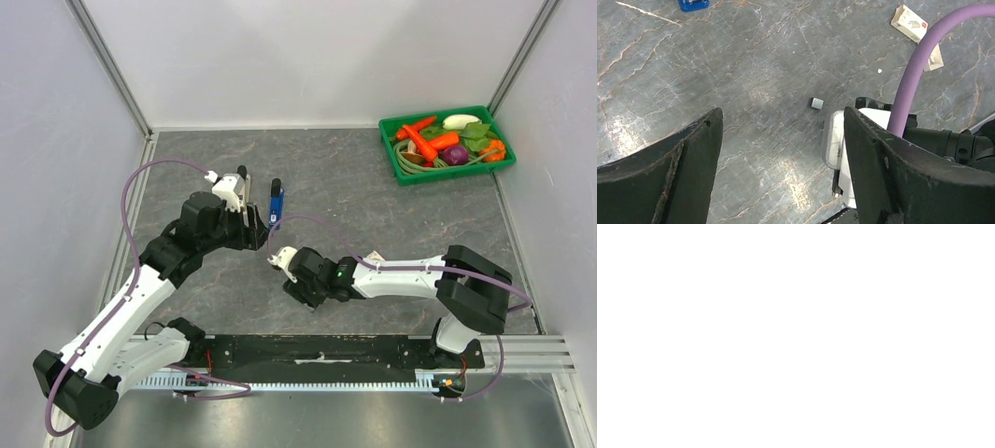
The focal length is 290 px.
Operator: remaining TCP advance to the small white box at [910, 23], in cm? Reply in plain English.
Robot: Estimated 25.1 centimeters.
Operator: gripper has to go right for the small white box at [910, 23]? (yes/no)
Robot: yes
